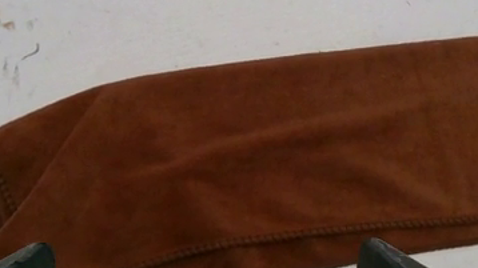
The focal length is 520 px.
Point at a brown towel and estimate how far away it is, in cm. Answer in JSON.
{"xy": [195, 180], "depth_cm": 33.9}
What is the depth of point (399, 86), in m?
0.376
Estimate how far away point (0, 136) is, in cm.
33.7
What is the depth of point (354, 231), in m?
0.341
